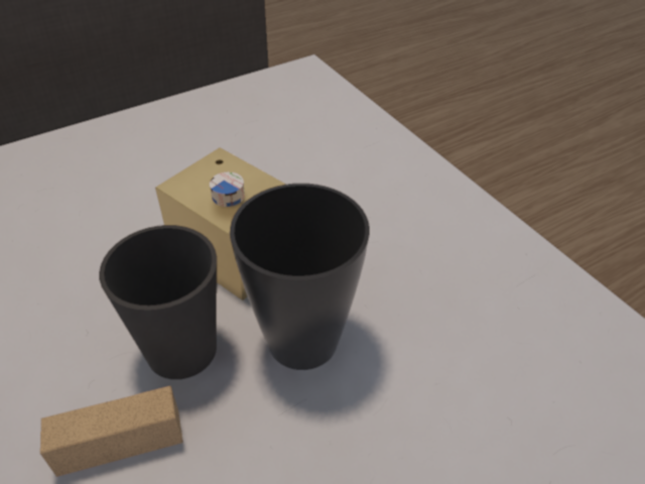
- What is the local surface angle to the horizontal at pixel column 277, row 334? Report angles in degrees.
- Approx. 81°.
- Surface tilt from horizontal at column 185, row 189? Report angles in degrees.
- Approx. 0°.
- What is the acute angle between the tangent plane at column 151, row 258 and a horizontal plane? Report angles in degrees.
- Approx. 83°.
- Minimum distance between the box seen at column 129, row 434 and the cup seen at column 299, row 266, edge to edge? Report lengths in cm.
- Approx. 7 centimeters.
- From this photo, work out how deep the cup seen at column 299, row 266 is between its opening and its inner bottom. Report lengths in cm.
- Approx. 11 centimeters.
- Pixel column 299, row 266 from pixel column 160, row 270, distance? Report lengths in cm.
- Approx. 9 centimeters.
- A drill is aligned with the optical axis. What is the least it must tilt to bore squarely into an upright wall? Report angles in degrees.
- Approx. 45°.
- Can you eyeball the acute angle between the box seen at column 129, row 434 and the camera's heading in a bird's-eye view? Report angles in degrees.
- Approx. 73°.
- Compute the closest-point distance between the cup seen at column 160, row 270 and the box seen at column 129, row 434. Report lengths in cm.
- Approx. 2 centimeters.
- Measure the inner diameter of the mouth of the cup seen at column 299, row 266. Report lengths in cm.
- Approx. 8 centimeters.
